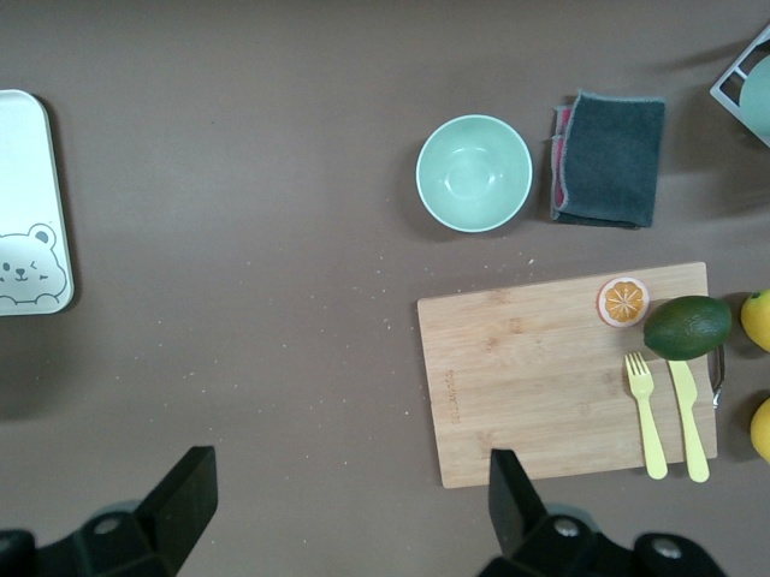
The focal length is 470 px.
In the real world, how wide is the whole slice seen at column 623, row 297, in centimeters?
5.7 cm

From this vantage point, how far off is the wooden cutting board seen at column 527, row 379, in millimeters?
548 mm

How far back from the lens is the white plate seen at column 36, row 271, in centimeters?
57.9 cm

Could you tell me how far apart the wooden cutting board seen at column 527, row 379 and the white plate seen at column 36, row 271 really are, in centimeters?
62.0 cm

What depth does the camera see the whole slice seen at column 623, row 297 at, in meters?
0.526 m

